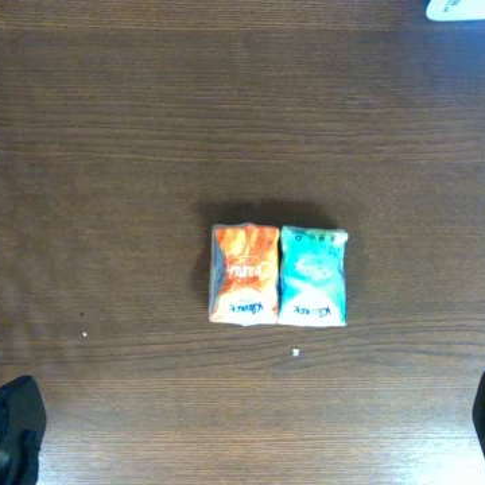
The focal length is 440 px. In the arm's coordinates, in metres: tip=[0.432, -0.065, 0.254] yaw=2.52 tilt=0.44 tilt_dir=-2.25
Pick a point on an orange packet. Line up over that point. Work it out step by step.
Orange packet: at (244, 251)
Where the gripper would land: (252, 282)
Offset right in the picture ≈ -0.006 m
Offset up in the picture ≈ 0.024 m
Picture right, in the arm's axes = (cos(yaw), sin(yaw)) = (cos(2.52), sin(2.52)) = (-0.813, 0.582)
Picture up, in the arm's axes = (-sin(yaw), cos(yaw)) = (-0.582, -0.813)
Move = offset right × picture right + offset up × picture up = -0.006 × (-0.813, 0.582) + 0.024 × (-0.582, -0.813) = (-0.009, -0.023) m
Goal = tip + move = (0.432, -0.065) + (-0.009, -0.023) = (0.423, -0.088) m
Length of the move = √((-0.009)² + (-0.023)²) = 0.025 m
Lined up to begin with (within 0.02 m)? 0.025 ≥ 0.02, so no
